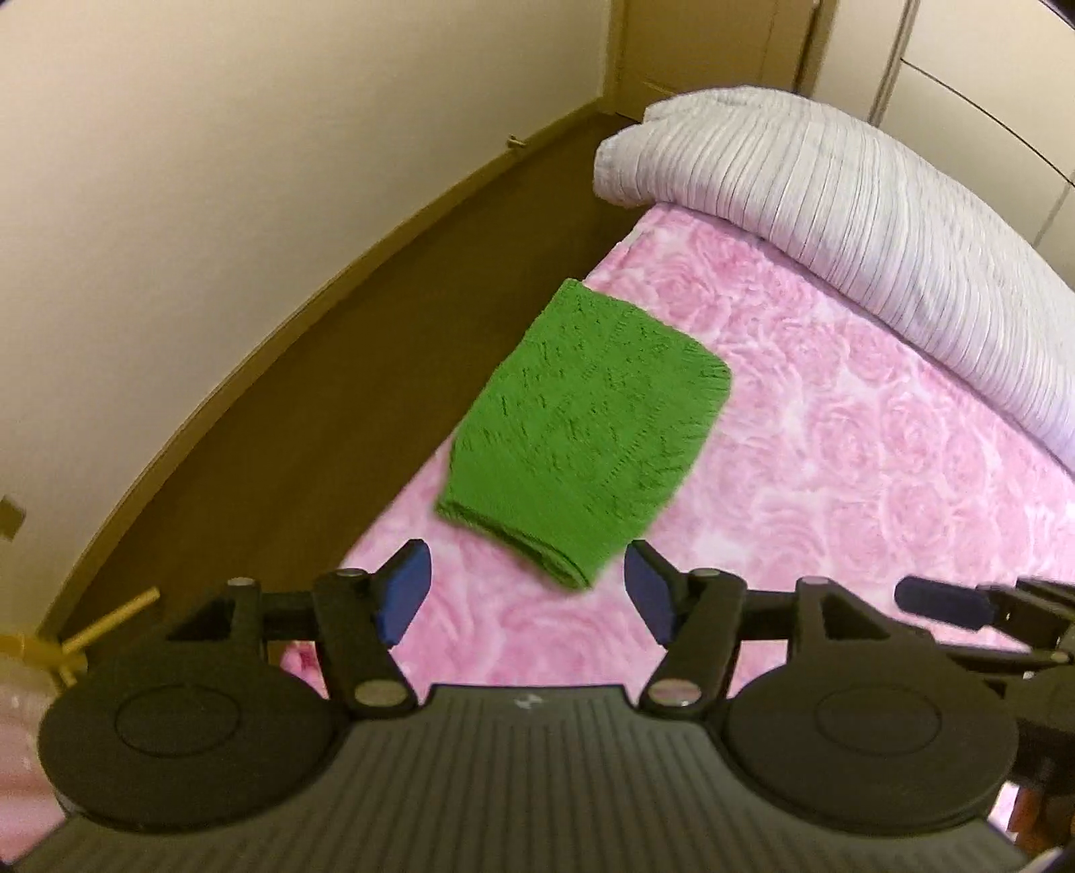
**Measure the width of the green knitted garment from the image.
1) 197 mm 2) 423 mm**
1

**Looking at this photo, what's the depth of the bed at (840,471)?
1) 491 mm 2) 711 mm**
1

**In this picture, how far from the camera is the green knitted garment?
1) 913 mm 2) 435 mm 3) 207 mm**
2

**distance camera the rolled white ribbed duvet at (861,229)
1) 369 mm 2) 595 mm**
2

